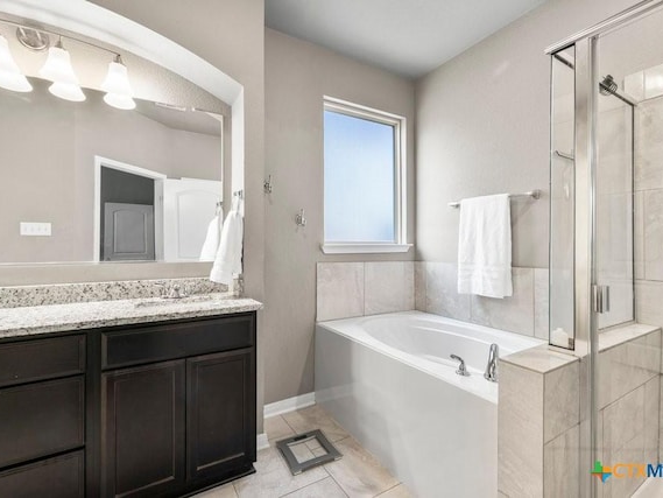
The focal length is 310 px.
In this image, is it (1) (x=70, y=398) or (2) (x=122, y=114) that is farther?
(2) (x=122, y=114)

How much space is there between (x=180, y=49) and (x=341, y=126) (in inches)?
53.8

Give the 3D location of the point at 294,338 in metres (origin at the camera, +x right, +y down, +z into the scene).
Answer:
(-0.29, 0.69, 2.36)

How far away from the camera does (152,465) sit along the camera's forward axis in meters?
1.35

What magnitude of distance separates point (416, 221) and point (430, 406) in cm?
183

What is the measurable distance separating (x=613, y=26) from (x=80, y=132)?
2469 mm

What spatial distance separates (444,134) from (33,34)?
8.87ft

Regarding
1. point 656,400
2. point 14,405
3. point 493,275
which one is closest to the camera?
point 14,405

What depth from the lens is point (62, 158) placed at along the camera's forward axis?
1.58 meters

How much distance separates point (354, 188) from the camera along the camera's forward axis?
2.76 metres

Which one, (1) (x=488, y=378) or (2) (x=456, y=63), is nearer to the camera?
(1) (x=488, y=378)

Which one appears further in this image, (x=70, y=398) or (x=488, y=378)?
(x=488, y=378)

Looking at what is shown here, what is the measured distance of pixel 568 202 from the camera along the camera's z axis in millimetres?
1286

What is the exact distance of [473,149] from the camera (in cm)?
241

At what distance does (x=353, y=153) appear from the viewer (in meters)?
2.75

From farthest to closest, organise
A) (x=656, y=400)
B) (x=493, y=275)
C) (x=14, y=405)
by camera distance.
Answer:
(x=493, y=275)
(x=656, y=400)
(x=14, y=405)

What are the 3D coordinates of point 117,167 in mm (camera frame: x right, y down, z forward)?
(-1211, -460, 1724)

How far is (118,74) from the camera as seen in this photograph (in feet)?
5.56

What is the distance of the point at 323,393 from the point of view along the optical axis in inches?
91.4

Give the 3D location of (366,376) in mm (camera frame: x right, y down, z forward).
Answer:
(207, 761, 1863)

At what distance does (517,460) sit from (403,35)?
262 centimetres

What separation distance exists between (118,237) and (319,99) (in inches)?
68.4

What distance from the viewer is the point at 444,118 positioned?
2.66m
